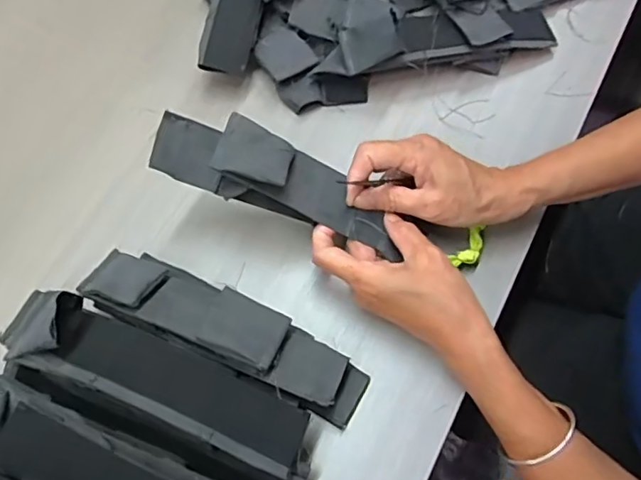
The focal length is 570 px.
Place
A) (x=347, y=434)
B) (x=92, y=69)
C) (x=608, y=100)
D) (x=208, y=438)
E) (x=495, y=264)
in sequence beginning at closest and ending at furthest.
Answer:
(x=208, y=438) → (x=347, y=434) → (x=495, y=264) → (x=92, y=69) → (x=608, y=100)

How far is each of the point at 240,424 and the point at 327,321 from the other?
109mm

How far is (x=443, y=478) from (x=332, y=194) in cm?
82.8

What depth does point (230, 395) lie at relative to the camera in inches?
14.53

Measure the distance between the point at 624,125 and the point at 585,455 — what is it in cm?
23.3

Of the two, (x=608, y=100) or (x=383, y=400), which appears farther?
(x=608, y=100)

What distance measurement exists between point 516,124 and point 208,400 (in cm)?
34.9

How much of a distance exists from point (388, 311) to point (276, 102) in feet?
0.759

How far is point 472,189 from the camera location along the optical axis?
1.340ft

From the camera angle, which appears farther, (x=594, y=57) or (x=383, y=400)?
(x=594, y=57)

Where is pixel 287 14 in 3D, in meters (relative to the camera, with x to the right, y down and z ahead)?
(-0.031, -0.213, 0.532)

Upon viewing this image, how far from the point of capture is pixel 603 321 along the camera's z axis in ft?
1.839

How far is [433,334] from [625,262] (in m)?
0.280

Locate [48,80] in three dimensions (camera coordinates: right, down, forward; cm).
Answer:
(-26.9, -15.8, 56.0)

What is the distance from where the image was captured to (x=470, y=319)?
374 millimetres

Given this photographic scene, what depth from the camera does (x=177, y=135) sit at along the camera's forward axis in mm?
399

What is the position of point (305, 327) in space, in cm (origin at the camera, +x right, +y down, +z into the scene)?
(-1.2, 6.7, 43.1)

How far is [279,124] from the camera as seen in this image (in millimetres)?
512

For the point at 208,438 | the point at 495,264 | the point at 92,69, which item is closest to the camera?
the point at 208,438

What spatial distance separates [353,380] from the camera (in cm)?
41.0

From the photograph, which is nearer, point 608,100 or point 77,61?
point 77,61

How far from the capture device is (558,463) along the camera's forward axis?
364 millimetres

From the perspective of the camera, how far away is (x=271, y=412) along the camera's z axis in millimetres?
368
